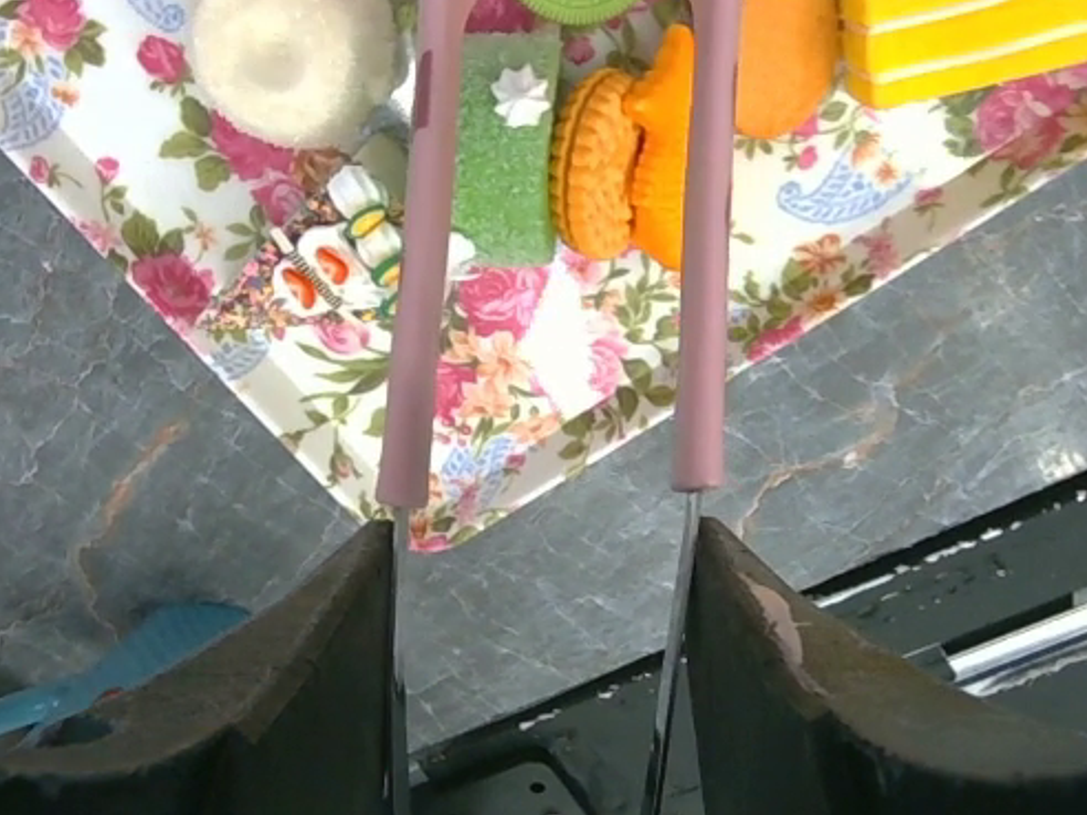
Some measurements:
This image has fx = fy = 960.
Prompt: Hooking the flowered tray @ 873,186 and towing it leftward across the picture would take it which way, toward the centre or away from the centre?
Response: Toward the centre

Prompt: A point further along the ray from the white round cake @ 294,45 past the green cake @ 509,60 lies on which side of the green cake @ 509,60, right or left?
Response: Right

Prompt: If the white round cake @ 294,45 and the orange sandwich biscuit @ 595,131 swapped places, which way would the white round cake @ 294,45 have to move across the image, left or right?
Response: Right

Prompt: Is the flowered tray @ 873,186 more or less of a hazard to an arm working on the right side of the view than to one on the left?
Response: More

